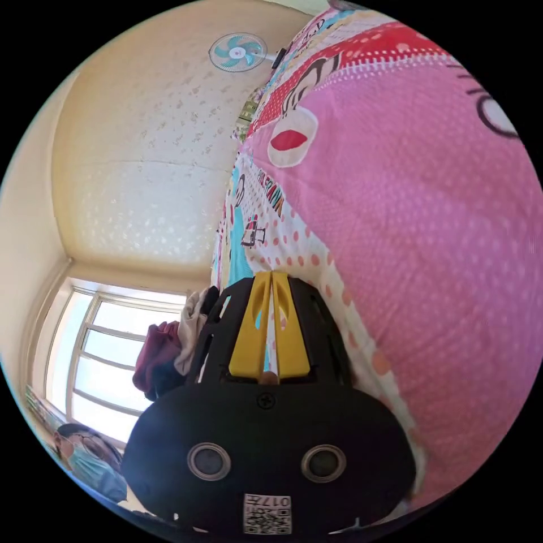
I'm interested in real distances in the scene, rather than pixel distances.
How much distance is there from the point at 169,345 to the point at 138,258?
1.887 meters

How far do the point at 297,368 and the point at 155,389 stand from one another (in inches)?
25.58

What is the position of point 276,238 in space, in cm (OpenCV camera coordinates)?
(0.3, -4.1, 17.0)

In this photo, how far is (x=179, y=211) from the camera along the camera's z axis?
1.454m

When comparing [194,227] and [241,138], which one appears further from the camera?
[194,227]

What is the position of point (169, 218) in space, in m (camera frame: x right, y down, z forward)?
(-1.145, -0.643, 1.469)

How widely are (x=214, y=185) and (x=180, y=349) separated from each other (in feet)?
4.812

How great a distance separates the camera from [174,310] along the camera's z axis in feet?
6.186

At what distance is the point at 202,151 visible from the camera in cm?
109.6

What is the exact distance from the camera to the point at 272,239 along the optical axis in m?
0.182

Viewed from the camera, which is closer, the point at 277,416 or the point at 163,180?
the point at 277,416

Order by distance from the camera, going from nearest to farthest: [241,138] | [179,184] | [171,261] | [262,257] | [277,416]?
[277,416] < [262,257] < [241,138] < [179,184] < [171,261]

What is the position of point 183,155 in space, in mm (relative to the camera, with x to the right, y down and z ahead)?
(-835, -1122, 1072)

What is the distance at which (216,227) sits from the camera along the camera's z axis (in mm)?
1682

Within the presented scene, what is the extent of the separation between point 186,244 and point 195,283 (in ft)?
1.835

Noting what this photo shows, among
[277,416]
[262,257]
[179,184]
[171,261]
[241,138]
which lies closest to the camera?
[277,416]

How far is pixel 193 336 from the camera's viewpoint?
0.494 metres

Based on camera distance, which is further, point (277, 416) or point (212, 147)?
point (212, 147)

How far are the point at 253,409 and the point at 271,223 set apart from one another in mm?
187

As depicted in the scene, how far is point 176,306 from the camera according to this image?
1883mm

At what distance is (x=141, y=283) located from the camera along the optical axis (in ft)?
5.339

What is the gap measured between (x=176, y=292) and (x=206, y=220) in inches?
37.07

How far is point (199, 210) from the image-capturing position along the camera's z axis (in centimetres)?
150.7
